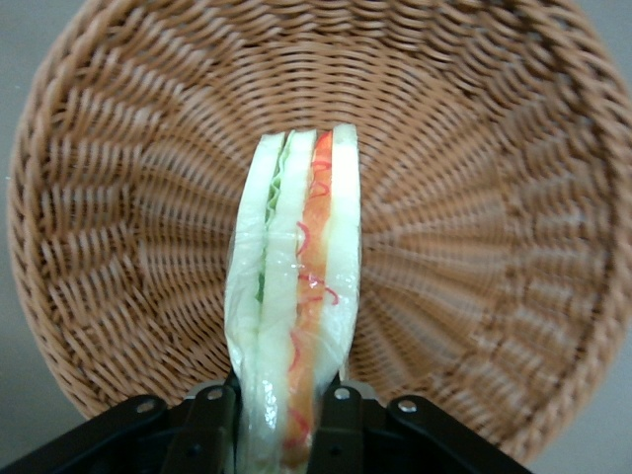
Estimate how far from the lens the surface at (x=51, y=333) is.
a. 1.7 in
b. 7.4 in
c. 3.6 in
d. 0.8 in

b.

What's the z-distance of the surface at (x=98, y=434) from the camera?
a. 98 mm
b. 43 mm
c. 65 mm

a.

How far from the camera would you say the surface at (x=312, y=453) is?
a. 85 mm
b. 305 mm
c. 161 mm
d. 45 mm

a.

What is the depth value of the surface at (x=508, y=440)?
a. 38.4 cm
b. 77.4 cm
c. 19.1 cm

c.

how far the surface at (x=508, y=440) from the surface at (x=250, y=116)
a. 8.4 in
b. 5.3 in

a.

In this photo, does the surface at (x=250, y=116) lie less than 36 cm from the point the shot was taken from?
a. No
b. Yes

b.

